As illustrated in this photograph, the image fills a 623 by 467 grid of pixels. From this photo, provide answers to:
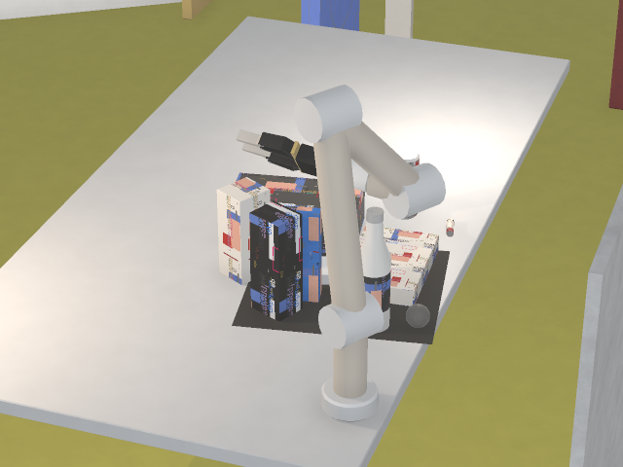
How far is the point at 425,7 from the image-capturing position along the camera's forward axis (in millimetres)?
6266

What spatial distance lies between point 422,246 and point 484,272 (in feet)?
4.96

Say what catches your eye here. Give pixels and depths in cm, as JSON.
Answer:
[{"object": "box", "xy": [238, 226], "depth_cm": 300.1}]

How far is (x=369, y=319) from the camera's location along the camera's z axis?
2.62m

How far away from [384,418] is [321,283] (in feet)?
1.40

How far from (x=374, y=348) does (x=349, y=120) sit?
53.4 cm

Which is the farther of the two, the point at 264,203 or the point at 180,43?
the point at 180,43

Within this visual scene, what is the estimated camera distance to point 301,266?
2.94 meters

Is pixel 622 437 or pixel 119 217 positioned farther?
pixel 119 217

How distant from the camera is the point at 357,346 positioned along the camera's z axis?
2644 millimetres

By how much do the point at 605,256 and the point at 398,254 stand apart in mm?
841

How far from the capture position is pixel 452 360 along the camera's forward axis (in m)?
4.23

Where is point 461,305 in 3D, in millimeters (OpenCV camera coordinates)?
(406, 193, 4456)

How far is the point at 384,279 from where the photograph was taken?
2.87 meters

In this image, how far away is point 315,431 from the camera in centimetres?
267.4

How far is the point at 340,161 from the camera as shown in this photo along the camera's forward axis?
252.1cm

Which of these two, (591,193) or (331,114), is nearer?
(331,114)

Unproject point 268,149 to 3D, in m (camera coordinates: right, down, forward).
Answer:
(-0.071, -0.138, 2.703)
